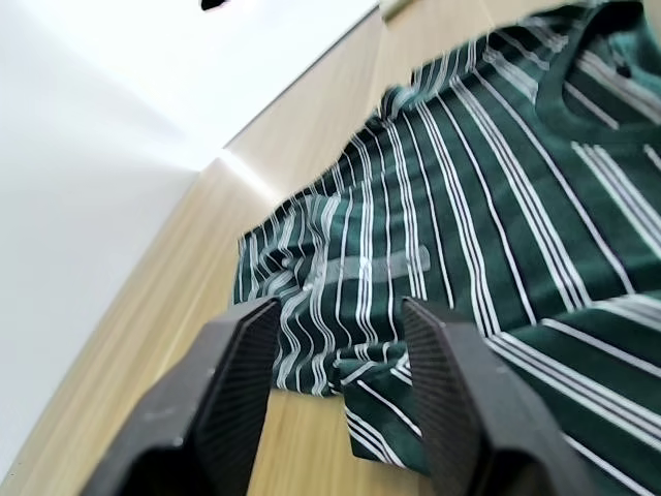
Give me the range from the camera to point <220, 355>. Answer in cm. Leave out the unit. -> 6.6
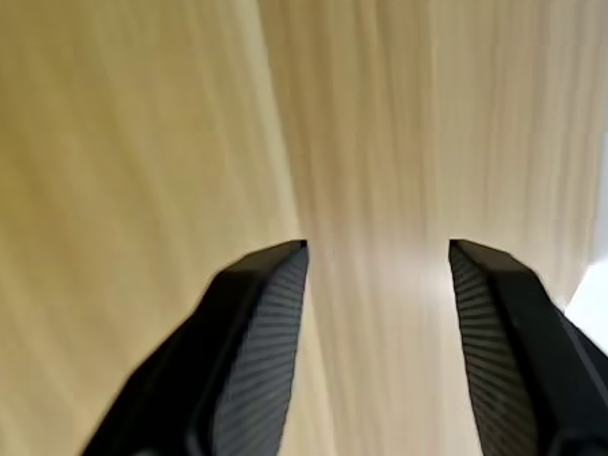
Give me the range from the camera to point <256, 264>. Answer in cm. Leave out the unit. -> 8.0
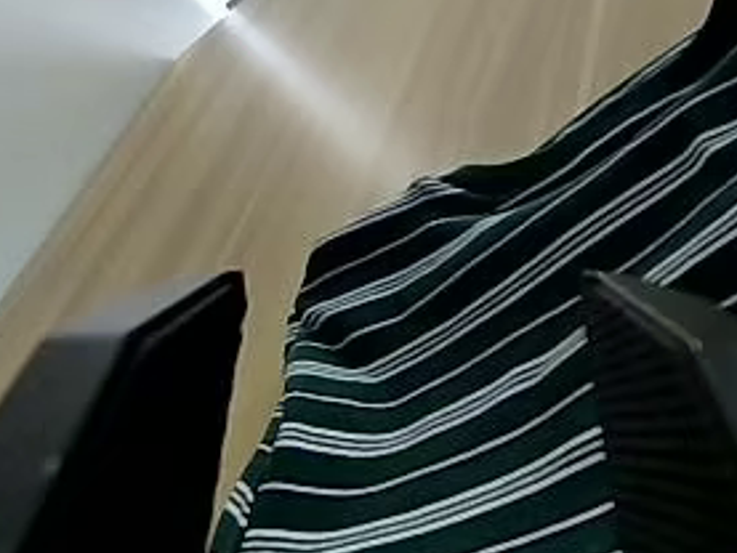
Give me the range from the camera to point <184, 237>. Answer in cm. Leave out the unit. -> 53.3
